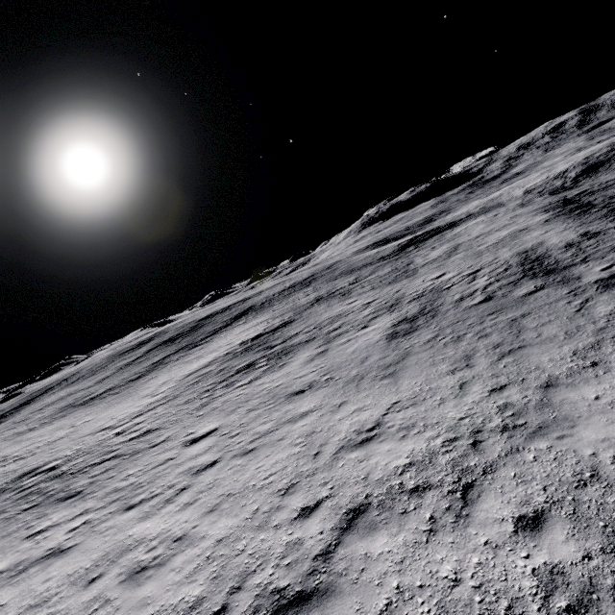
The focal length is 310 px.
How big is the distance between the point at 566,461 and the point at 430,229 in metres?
52.1

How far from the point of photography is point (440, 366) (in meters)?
11.1

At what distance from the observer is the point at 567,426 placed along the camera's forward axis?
631 centimetres

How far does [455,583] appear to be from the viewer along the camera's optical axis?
171 inches

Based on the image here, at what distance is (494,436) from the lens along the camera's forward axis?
6.79 meters

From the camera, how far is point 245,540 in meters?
6.59

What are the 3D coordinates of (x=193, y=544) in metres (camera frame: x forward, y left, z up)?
(7.06, 2.62, -5.44)

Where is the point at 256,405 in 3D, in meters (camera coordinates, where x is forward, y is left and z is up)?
(14.71, 2.46, -4.67)

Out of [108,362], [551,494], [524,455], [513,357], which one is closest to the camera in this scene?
[551,494]

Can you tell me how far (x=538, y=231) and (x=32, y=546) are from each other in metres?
32.3

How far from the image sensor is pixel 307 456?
8.79 meters

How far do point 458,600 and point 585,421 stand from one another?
4.51 metres

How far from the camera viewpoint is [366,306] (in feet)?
81.6

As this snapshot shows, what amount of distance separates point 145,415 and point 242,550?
58.8 ft

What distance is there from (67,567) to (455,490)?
9.79 m

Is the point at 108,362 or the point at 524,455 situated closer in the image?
the point at 524,455

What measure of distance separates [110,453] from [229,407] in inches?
269

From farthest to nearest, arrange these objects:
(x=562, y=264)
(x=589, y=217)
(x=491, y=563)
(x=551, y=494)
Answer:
(x=589, y=217) > (x=562, y=264) > (x=551, y=494) > (x=491, y=563)

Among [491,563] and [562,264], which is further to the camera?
[562,264]

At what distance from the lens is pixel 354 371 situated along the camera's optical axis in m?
13.8

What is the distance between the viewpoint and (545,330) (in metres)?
10.5

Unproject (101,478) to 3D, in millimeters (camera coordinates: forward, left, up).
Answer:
(13227, 8866, -7337)

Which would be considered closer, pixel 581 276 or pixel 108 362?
pixel 581 276
